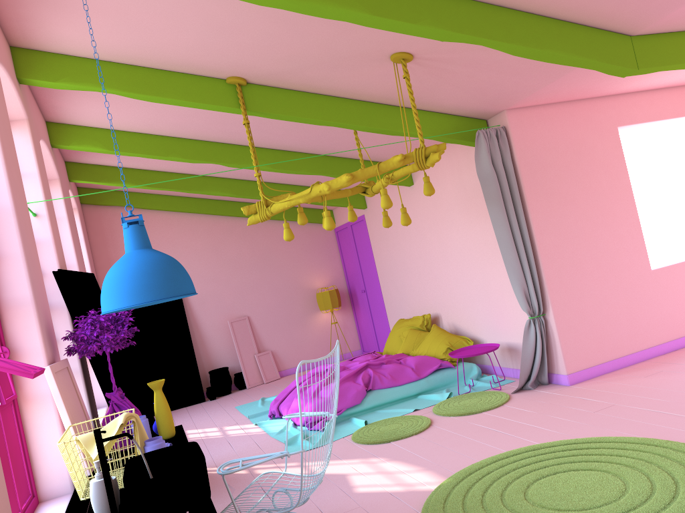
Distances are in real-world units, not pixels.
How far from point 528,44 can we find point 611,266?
3.12 meters

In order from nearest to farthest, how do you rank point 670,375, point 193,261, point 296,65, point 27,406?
point 27,406 → point 296,65 → point 670,375 → point 193,261

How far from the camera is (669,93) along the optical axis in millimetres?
6926

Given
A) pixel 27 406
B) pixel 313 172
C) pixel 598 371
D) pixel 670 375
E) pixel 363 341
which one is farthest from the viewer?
pixel 363 341

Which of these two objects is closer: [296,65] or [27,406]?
[27,406]

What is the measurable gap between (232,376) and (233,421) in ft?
9.54

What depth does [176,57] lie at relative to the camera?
16.9 ft

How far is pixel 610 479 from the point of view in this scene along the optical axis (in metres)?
3.58

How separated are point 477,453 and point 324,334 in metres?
7.00

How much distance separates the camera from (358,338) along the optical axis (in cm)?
1178

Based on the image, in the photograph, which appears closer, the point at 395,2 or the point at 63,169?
the point at 395,2

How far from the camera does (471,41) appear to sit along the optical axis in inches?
164

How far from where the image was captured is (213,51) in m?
5.02

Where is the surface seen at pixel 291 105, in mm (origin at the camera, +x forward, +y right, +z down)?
(5766, -491, -1539)

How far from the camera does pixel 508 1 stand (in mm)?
4132

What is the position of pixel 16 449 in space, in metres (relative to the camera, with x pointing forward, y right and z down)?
(3.29, -1.81, 1.03)

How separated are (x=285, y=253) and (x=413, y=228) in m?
3.54

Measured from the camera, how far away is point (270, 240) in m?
11.4

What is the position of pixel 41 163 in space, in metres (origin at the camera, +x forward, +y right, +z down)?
(5.46, -2.77, -0.92)

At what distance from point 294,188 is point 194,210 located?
2255 mm

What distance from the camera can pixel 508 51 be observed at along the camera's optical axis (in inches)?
169

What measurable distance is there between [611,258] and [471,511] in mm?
3886

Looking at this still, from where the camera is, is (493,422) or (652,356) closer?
(493,422)
